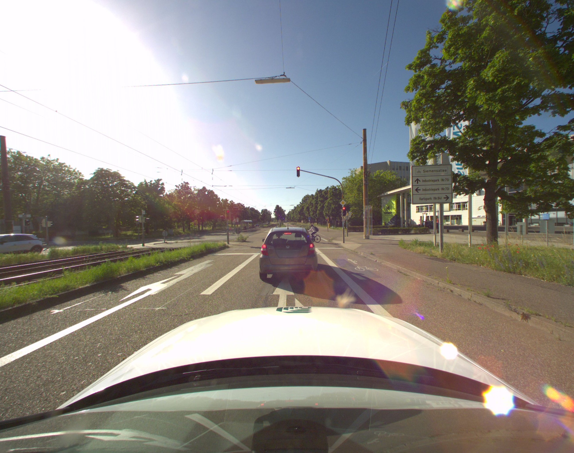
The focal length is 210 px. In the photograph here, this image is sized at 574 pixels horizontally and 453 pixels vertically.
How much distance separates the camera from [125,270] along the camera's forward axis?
6.78 meters

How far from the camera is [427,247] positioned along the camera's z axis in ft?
43.9

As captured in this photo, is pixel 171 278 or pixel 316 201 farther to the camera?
pixel 316 201

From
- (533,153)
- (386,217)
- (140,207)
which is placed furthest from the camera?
(386,217)

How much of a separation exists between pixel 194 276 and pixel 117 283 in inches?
77.1

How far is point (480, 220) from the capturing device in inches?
2243

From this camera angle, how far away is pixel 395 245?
48.1 feet

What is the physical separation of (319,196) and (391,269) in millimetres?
60651

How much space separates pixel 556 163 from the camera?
8360 mm

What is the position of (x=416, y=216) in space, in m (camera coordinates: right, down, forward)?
(45.61, -3.17, 78.00)

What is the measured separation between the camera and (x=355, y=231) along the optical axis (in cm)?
4324

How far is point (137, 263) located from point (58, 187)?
5480 cm

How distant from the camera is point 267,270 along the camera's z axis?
578 centimetres

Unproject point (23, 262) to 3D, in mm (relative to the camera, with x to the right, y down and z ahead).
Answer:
(-12765, 1737, 10255)

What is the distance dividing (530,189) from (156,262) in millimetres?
18145

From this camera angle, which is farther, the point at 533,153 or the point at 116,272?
the point at 533,153

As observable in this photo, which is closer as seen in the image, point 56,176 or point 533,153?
point 533,153

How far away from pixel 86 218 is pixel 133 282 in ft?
133

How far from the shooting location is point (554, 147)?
8.00 metres

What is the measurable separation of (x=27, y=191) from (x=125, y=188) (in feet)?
50.9

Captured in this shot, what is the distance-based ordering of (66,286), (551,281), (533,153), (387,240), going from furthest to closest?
1. (387,240)
2. (533,153)
3. (551,281)
4. (66,286)

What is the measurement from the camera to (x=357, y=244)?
17.0 meters

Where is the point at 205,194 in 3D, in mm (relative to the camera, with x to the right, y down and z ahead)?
(-27252, -9790, 68407)
